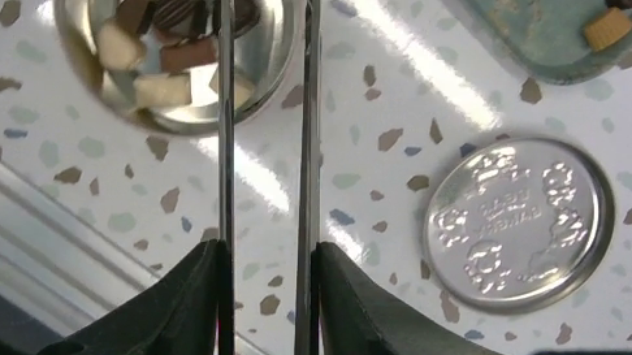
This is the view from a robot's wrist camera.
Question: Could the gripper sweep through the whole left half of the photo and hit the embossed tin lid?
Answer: no

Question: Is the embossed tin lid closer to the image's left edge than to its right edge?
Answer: no

